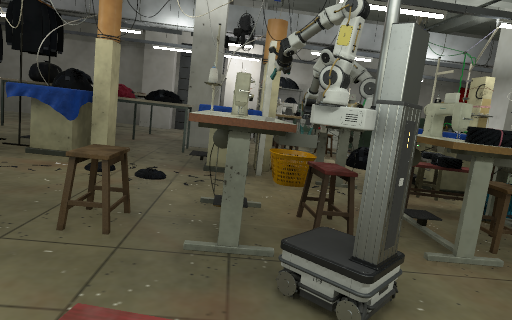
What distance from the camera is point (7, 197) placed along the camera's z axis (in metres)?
2.553

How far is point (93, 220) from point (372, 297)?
5.697 ft

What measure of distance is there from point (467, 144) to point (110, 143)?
3915 millimetres

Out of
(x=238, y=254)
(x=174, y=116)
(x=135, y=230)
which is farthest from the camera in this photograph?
(x=174, y=116)

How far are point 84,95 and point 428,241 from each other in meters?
3.894

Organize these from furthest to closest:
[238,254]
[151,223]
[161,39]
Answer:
[161,39]
[151,223]
[238,254]

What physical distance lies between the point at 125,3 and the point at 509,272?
814.8cm

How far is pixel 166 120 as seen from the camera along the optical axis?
9756mm

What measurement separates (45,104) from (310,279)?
397.2 cm

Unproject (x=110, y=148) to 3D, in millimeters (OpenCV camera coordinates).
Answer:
(-935, -74, 2318)

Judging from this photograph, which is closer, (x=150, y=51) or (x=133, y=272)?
(x=133, y=272)

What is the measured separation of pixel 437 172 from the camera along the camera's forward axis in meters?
4.392

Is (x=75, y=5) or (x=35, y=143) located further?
(x=75, y=5)

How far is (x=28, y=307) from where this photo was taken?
4.369 feet

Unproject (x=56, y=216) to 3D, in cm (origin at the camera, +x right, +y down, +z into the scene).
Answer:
(-126.8, 35.9, 229.3)

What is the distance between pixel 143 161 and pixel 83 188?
5.158 ft

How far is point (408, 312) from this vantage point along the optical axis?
5.282 ft

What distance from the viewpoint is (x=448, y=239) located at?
9.065 ft

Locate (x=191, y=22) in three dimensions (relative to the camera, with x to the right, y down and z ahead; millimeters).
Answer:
(-1425, -3038, 7974)

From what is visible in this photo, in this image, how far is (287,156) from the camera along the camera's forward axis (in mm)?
3932

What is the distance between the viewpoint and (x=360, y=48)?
836.8 centimetres

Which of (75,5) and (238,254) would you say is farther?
(75,5)

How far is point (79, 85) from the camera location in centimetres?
471.6
